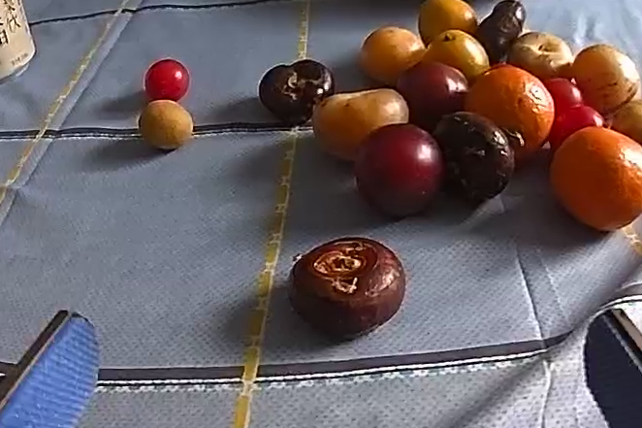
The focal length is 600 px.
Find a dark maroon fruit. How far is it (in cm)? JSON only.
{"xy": [346, 284], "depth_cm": 19.9}
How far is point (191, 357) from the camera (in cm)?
20.1
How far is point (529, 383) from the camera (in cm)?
17.1
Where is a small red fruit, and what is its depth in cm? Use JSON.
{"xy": [163, 79], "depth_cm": 34.2}
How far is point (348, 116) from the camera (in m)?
0.280
